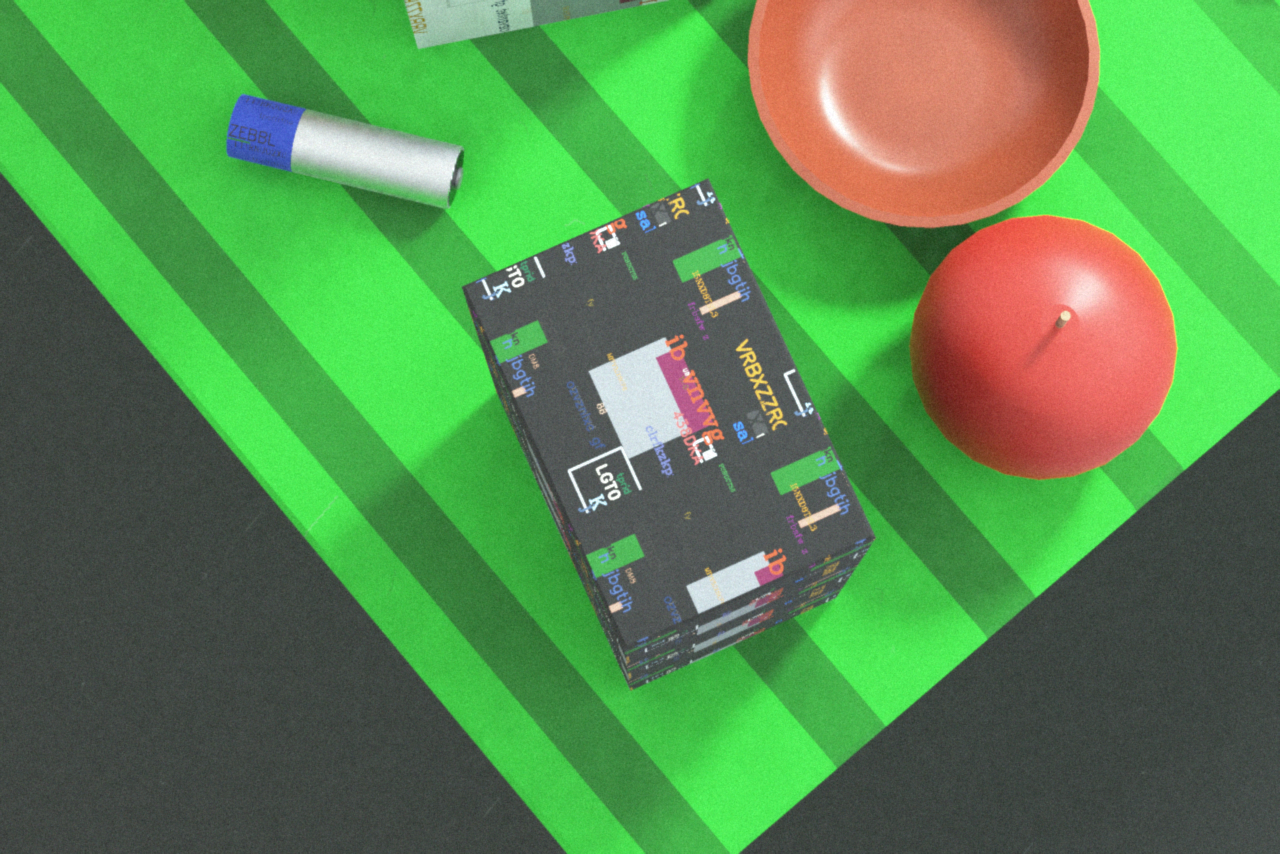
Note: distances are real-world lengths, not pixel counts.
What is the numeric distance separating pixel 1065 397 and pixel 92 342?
798mm

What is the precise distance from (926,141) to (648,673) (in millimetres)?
176

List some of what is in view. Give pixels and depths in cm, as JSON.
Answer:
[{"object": "bowl", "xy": [924, 99], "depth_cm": 79.6}]

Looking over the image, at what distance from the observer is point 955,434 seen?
745mm

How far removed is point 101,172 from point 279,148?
2.20 inches

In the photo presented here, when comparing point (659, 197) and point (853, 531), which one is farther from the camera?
point (659, 197)

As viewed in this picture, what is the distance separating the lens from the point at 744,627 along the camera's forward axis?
73.0cm

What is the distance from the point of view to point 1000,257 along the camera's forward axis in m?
0.733

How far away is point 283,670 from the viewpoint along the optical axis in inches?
54.83

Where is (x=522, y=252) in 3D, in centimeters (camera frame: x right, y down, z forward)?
(-3.4, -5.0, 79.4)

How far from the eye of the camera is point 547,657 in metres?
0.776

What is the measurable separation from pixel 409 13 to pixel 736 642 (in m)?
0.196

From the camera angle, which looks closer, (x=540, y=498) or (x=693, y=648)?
(x=693, y=648)

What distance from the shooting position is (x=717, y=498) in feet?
2.091

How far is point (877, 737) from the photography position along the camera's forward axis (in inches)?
54.56

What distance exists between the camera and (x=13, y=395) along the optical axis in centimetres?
141.5

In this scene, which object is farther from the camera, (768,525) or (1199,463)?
(1199,463)

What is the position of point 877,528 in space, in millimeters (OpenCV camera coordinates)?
(67, 28, 781)
